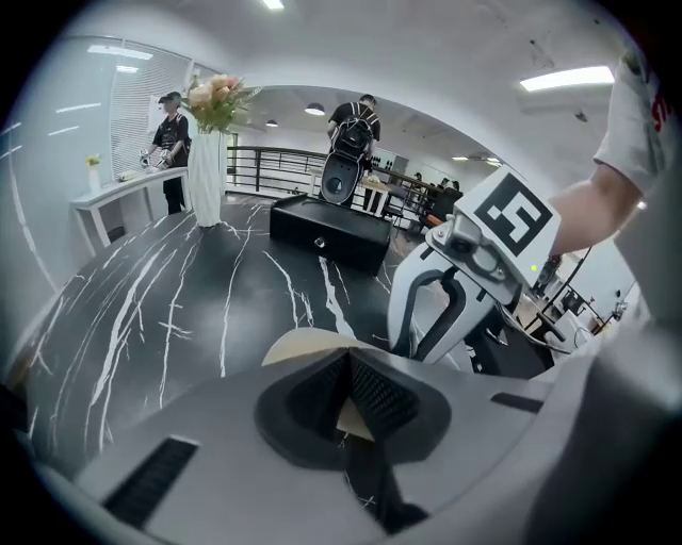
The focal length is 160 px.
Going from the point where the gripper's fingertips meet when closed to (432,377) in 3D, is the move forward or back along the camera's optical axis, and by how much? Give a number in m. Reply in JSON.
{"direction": "back", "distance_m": 0.049}

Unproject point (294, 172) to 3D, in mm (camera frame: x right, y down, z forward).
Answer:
(-1152, -2257, 3275)

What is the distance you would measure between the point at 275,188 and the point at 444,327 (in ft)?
12.33

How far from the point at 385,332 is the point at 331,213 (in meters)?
0.27

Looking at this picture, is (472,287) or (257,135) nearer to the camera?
(472,287)

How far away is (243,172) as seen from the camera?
10.477 feet

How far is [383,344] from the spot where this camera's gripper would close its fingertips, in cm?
10.5

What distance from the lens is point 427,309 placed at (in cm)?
26.7

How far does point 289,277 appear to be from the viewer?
0.26 meters

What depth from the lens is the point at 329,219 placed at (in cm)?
31.3

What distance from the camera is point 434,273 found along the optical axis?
0.14 metres

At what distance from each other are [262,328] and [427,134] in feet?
17.27

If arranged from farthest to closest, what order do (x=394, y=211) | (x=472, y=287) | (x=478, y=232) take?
(x=394, y=211), (x=472, y=287), (x=478, y=232)

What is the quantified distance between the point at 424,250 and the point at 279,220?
278mm

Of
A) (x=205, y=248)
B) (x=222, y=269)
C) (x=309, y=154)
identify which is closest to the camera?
(x=222, y=269)

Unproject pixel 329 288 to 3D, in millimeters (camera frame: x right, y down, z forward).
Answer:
(-24, 30, 257)

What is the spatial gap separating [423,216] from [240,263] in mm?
3099

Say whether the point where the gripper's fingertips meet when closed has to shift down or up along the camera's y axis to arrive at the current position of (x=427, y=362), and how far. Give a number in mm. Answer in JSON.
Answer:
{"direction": "down", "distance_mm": 35}

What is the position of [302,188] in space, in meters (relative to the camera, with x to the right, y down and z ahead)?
(-0.955, -1.840, 3.310)

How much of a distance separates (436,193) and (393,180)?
0.92 metres

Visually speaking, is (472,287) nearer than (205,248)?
Yes

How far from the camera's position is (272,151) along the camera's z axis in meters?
2.67

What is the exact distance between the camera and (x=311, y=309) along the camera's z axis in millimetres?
217

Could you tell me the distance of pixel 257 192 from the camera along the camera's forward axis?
114.21 inches

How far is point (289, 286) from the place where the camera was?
0.24 metres

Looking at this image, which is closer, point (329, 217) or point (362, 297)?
point (362, 297)

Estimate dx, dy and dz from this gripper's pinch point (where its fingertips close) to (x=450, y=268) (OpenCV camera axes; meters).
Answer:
(0.095, -0.055, 0.031)
